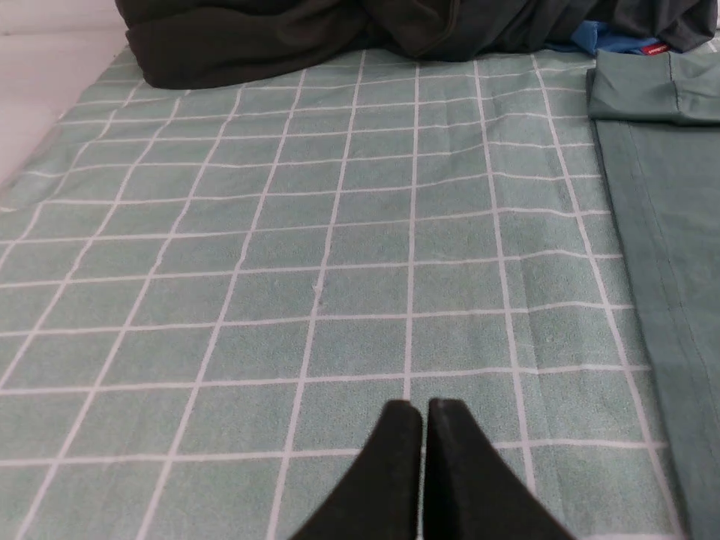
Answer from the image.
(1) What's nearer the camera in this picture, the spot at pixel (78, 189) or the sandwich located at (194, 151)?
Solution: I can't answer that: there isn't a sandwich in the photo.
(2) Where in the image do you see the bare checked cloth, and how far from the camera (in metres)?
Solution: (226, 263), 0.381m
